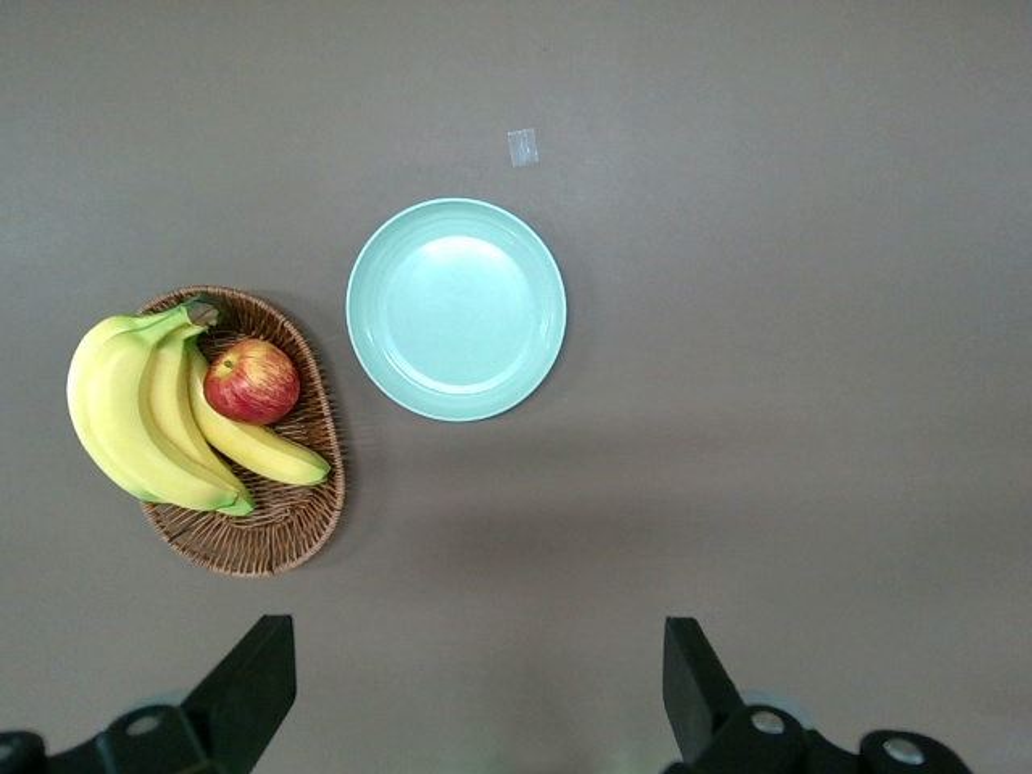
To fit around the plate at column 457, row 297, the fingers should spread 19.7 centimetres.
